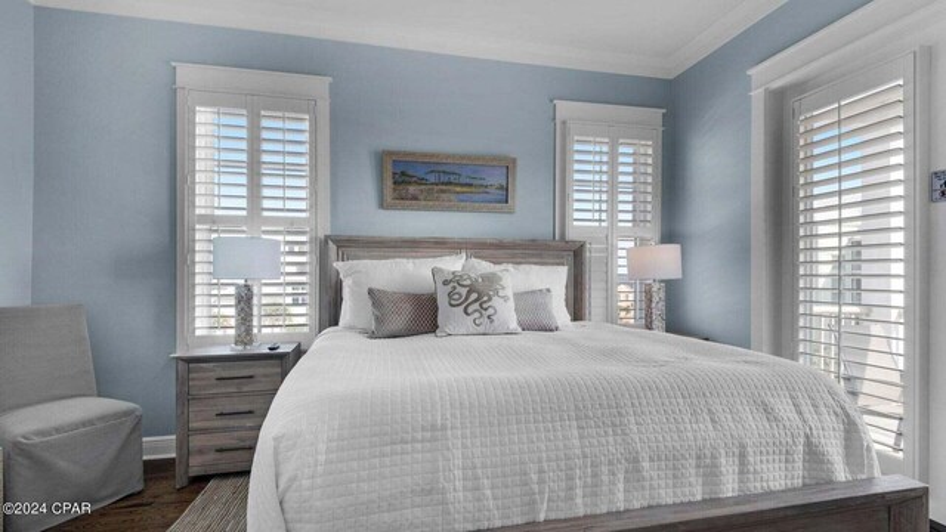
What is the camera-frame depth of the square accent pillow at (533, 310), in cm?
278.6
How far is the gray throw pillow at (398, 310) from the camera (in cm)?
256.8
